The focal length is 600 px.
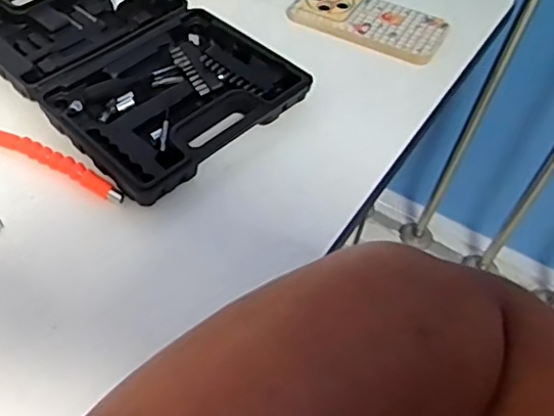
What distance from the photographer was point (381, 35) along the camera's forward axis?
651 millimetres

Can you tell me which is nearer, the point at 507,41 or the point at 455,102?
the point at 507,41

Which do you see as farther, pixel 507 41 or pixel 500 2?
pixel 507 41

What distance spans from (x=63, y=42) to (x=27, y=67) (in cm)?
7.0

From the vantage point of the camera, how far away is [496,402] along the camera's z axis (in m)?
0.244

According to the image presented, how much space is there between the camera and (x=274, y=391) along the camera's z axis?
7.07 inches

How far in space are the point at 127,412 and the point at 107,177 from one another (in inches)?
14.54

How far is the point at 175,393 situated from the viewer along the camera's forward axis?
16.8cm

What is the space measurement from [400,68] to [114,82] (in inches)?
11.50

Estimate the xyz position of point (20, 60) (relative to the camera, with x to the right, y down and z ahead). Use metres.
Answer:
(-0.251, -0.144, 0.543)

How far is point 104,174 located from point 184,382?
0.357 m

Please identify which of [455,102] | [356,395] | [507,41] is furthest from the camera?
[455,102]

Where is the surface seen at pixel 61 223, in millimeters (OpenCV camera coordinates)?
(-175, 14, 467)

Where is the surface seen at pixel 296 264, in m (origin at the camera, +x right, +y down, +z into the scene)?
(0.012, 0.043, 0.491)

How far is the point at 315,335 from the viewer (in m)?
0.211

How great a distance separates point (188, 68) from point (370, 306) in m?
0.396

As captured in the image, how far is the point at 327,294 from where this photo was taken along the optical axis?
0.758ft

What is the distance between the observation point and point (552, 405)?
9.55 inches

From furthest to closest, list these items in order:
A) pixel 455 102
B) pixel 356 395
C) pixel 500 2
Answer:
pixel 455 102 → pixel 500 2 → pixel 356 395

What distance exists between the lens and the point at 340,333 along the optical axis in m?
0.217

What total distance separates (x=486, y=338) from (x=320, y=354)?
0.250ft

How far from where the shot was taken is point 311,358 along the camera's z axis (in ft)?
0.665
